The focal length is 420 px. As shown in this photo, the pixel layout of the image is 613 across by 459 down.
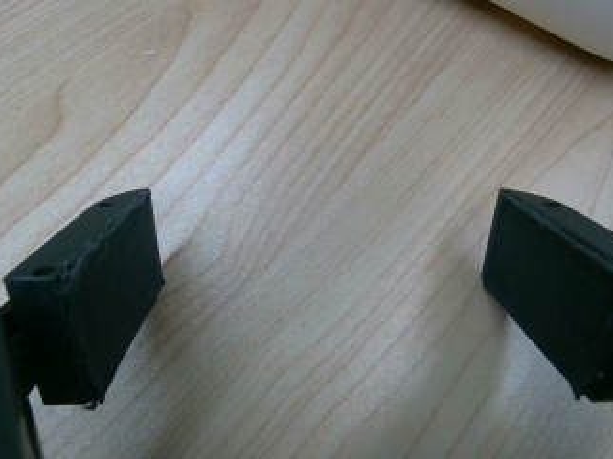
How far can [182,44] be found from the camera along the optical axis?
6.23 inches

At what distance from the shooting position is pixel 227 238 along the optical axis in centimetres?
13.5

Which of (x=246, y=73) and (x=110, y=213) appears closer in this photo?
(x=110, y=213)

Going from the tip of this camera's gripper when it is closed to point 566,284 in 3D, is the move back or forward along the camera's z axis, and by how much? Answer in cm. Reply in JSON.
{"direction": "back", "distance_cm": 2.6}

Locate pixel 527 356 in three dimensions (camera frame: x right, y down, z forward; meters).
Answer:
(0.068, 0.039, 0.128)

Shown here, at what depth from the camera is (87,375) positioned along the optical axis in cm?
7.2

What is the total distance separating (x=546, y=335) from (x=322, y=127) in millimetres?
97

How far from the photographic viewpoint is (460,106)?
158 millimetres

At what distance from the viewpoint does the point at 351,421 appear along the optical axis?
0.391ft

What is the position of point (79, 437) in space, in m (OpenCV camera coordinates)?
(-0.063, 0.058, 0.113)

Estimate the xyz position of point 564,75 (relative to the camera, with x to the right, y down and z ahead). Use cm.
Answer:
(10.2, -6.1, 16.5)

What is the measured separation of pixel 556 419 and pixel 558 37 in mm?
146

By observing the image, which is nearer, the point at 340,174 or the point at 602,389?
the point at 602,389

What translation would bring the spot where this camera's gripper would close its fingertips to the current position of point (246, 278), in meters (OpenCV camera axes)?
(-0.021, 0.020, 0.023)

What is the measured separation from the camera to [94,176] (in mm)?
139

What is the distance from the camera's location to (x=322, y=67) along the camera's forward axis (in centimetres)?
15.9

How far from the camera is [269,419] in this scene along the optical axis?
0.387ft

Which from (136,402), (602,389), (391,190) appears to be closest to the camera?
(602,389)

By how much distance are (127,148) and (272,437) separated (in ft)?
0.345

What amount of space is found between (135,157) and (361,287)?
0.290 ft

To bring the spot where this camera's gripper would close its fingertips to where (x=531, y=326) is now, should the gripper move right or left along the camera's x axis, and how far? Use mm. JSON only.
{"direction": "right", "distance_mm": 48}

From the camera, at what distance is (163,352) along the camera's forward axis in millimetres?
122

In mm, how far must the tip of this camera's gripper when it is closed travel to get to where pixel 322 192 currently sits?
35

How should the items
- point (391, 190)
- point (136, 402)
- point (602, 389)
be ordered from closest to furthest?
point (602, 389) → point (136, 402) → point (391, 190)

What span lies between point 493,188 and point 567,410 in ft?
0.239

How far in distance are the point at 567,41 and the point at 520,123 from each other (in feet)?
0.158

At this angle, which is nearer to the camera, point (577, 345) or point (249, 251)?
point (577, 345)
